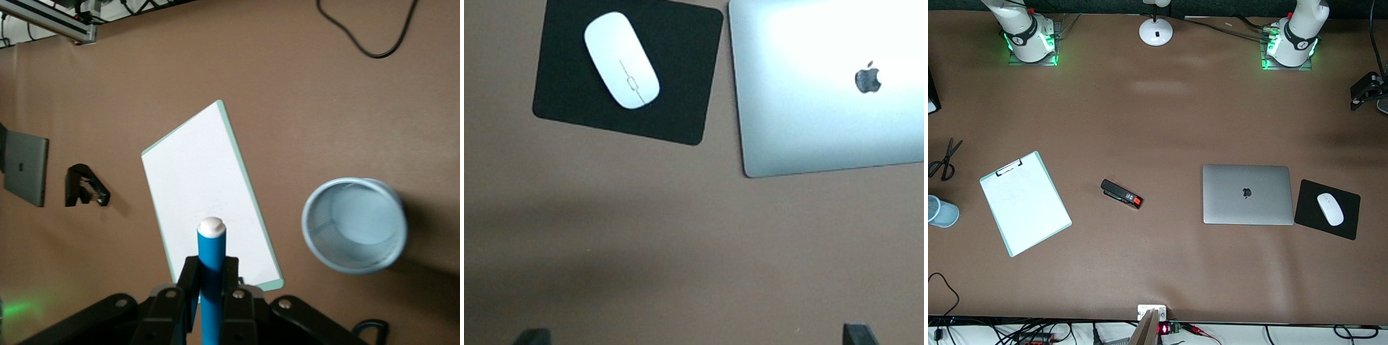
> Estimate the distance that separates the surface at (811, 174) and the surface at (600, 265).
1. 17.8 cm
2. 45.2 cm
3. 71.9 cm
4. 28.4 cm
4
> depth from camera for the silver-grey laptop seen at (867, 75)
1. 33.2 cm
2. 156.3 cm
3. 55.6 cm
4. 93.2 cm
3
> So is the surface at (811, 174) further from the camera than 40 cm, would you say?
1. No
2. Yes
2
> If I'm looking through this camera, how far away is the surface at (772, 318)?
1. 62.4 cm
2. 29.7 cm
1
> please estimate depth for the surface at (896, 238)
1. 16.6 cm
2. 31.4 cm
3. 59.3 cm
3
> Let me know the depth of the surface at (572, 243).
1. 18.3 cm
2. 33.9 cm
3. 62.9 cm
3
